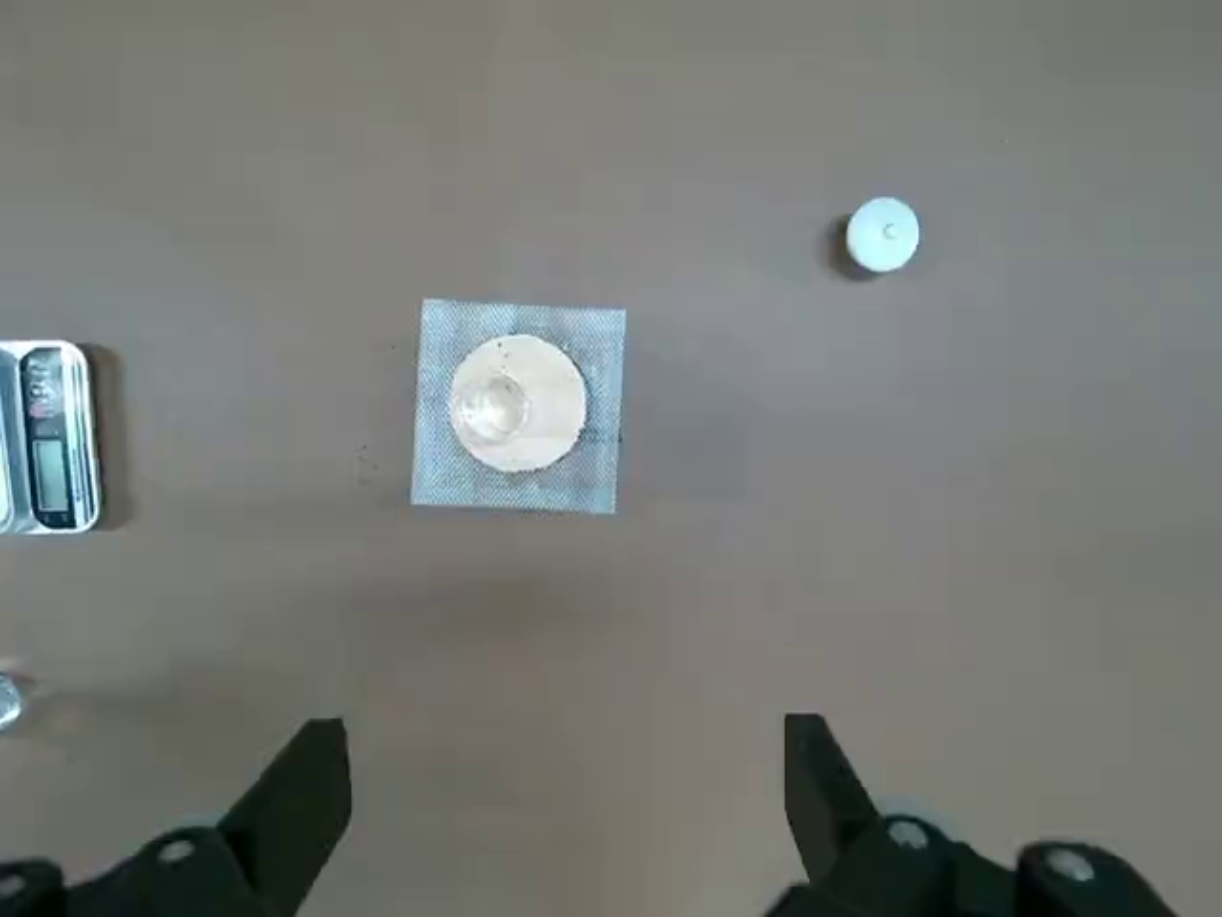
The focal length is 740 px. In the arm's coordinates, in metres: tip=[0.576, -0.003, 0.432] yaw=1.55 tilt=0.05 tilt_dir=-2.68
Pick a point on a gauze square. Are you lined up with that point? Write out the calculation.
Gauze square: pixel (589, 478)
Spot straight below the gripper: (613, 514)
Gap right in the image ≈ -0.014 m
Gap up in the image ≈ 0.023 m
Image right, in the arm's axes = (cos(yaw), sin(yaw)) = (cos(1.55), sin(1.55)) = (0.021, 1.000)
Image up, in the arm's axes = (-sin(yaw), cos(yaw)) = (-1.000, 0.021)
Move = gap right * image right + gap up * image up = -0.014 * (0.021, 1.000) + 0.023 * (-1.000, 0.021) = (-0.023, -0.014) m
Target = tip + move = (0.576, -0.003) + (-0.023, -0.014) = (0.553, -0.017) m
Distance to move = sqrt((-0.023)^2 + (-0.014)^2) = 0.027 m
Lined up (within 0.02 m)? 0.027 >= 0.02, so no
